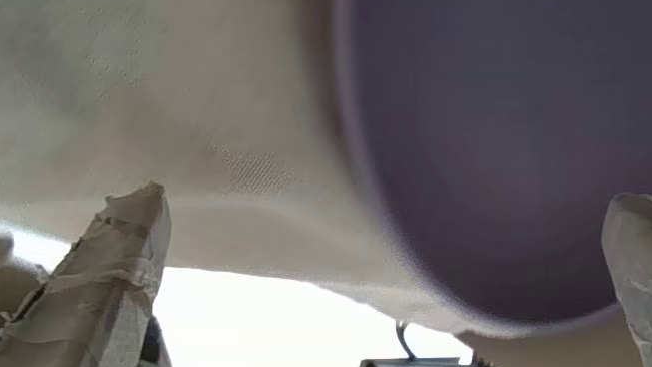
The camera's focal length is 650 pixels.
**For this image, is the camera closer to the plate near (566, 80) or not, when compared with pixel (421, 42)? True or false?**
False

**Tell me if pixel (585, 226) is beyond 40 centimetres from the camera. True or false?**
False

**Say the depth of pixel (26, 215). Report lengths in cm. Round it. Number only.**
18

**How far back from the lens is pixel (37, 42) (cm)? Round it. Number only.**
15

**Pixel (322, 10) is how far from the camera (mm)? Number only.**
159

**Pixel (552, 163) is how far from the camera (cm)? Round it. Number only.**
21

